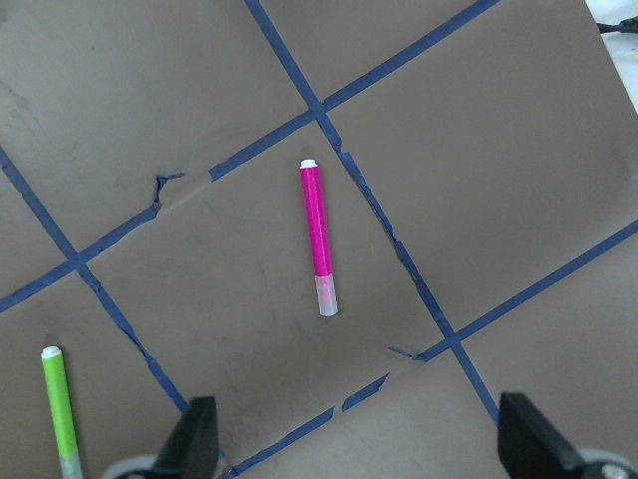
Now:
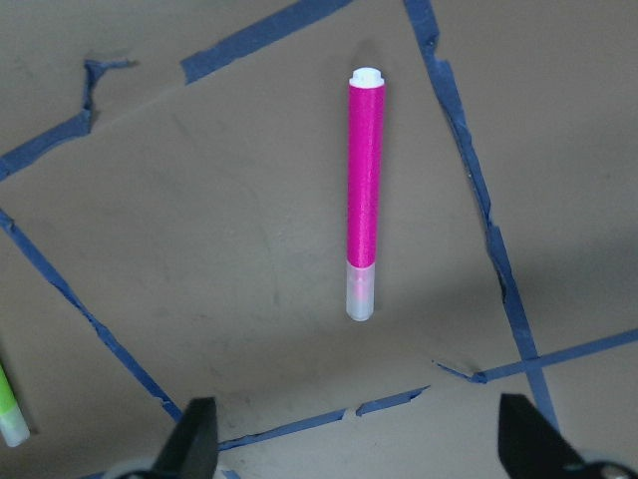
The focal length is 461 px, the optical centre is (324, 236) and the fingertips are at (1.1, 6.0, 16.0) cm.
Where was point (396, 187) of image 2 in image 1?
[336, 224]
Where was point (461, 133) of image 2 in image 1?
[364, 188]
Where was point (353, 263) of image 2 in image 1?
[318, 274]
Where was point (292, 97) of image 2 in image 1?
[270, 181]
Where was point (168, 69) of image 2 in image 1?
[202, 175]
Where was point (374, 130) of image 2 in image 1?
[316, 190]
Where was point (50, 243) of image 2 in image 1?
[122, 296]
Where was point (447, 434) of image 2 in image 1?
[413, 418]
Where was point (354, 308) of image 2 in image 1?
[324, 308]
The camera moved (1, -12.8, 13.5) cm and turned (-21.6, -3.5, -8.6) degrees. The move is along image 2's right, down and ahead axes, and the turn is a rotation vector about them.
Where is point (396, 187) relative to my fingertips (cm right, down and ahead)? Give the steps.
Same point in image 1: (336, 224)
Lens distortion: small
Without the rotation = (336, 224) rotated by (21.6, 3.5, 8.6) degrees = (383, 44)
Parallax in y = 44 - 187 = -143 px
Pixels from centre = 44 - 236 = -192 px
Depth = (focal length · move down - pixels from centre · move ahead) / parallax = (461 · (-12.8) - (-192) · 13.5) / (-143) = (-5900.8 - (-2592)) / (-143) = -3308.8 / (-143) = 23.1 cm
Right of the camera = (x - centre x) · depth / focal length = (396 - 324) · 23.1 / 461 = 3.6 cm
Down from the camera = (y - centre y) · depth / focal length = (187 - 236) · 23.1 / 461 = -2.5 cm
From the fingertips = (right, down, depth) - fingertips = (3.6, -2.5, 23.1) - (1.1, 6.0, 16.0) = (2.5, -8.5, 7.1) cm
Is that point where the fingertips would close? no
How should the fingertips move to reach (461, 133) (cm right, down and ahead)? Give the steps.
Same point in image 1: (364, 188)
Lens distortion: small
Without the rotation = (364, 188) rotated by (21.6, 3.5, 8.6) degrees = (421, 5)
Parallax in y = 5 - 133 = -128 px
Pixels from centre = 5 - 236 = -231 px
Depth = (focal length · move down - pixels from centre · move ahead) / parallax = (461 · (-12.8) - (-231) · 13.5) / (-128) = (-5900.8 - (-3118.5)) / (-128) = -2782.3 / (-128) = 21.7 cm
Right of the camera = (x - centre x) · depth / focal length = (461 - 324) · 21.7 / 461 = 6.4 cm
Down from the camera = (y - centre y) · depth / focal length = (133 - 236) · 21.7 / 461 = -4.8 cm
From the fingertips = (right, down, depth) - fingertips = (6.4, -4.8, 21.7) - (1.1, 6.0, 16.0) = (5.3, -10.8, 5.7) cm
Is that point where the fingertips would close? no
